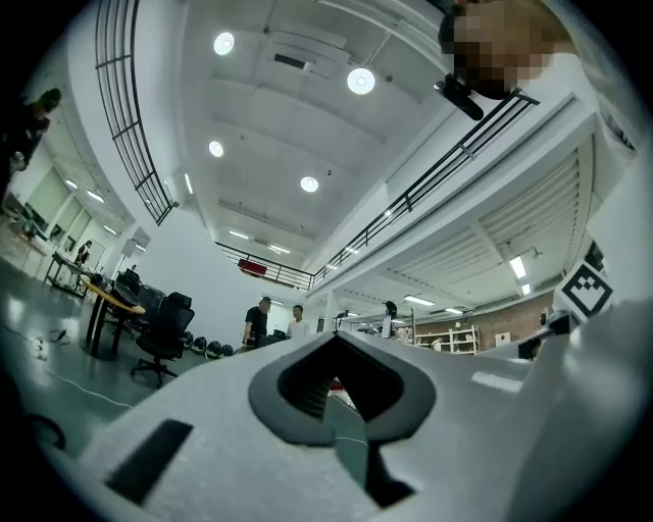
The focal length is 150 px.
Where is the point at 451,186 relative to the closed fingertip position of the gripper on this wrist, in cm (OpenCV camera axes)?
(148.7, -95.1, 141.0)

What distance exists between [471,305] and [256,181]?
9456mm

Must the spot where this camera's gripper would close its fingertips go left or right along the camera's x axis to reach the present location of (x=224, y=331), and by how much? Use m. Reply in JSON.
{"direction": "left", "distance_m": 2.650}

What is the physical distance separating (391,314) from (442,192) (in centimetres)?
174.8

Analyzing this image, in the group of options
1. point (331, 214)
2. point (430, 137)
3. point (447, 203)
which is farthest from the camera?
point (331, 214)

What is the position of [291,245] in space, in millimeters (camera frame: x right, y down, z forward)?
(-2237, -751, 8613)

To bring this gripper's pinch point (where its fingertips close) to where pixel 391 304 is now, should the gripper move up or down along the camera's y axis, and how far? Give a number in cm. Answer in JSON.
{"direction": "down", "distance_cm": 60.1}

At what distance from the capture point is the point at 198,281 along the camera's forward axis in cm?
329.3

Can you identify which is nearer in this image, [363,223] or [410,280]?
[410,280]

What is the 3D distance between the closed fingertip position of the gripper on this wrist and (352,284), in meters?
3.49

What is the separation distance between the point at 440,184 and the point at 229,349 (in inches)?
216.64

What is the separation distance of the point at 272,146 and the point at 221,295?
185.31 inches

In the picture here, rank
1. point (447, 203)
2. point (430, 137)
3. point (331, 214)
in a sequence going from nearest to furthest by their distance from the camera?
point (447, 203), point (430, 137), point (331, 214)

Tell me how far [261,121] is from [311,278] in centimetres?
599.9

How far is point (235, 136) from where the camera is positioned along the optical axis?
374.1 cm

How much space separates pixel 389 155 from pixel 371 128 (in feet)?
3.12

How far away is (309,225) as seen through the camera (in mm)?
7120

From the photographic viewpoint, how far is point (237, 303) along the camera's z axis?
371.4cm

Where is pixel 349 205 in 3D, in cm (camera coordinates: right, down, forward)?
(62.8, -176.7, 496.6)

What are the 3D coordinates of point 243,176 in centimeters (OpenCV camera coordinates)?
(-338.8, -317.4, 512.7)

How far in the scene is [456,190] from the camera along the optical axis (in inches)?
57.41

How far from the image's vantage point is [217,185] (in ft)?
17.87

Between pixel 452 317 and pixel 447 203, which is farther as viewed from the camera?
pixel 452 317

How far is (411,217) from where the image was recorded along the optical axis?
6.558 ft

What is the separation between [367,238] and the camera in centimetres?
353.0

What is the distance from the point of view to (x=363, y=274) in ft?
9.56

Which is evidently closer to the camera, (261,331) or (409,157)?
(261,331)
